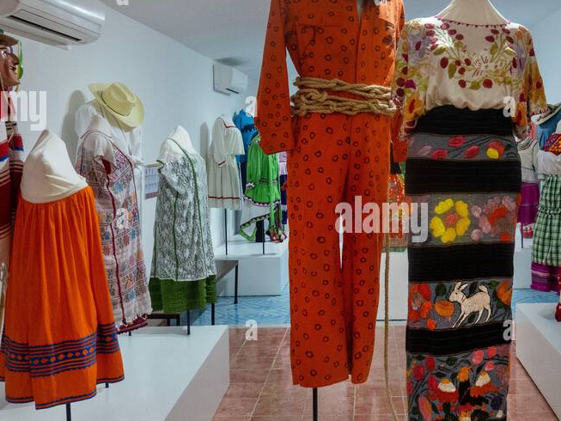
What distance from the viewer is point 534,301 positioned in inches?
285

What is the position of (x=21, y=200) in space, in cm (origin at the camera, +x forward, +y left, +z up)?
(261, 84, 3)

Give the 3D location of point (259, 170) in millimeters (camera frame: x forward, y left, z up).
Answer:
(8040, 210, 414)

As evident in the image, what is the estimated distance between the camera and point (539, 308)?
16.6 ft

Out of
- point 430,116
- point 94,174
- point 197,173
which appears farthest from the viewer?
point 197,173

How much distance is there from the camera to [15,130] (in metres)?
2.87

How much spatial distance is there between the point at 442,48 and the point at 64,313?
1.46 meters

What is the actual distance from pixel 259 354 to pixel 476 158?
3664mm

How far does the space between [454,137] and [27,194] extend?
4.55ft

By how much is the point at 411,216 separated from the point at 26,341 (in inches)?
51.3

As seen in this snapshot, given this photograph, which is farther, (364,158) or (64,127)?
(64,127)

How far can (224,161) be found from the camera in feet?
26.0

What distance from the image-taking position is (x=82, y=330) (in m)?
2.55

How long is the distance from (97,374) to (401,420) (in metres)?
1.83

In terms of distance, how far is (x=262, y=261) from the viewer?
7851 millimetres

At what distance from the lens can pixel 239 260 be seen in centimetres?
782

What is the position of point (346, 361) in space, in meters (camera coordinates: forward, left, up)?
(2.55, -0.23, -0.52)

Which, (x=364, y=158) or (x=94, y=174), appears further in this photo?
(x=94, y=174)

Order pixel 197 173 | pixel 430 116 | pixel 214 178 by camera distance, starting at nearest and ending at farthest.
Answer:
pixel 430 116 → pixel 197 173 → pixel 214 178

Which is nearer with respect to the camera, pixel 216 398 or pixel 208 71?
pixel 216 398

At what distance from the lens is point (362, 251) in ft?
8.24

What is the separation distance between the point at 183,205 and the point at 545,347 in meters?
2.61

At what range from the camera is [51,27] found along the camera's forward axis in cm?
392
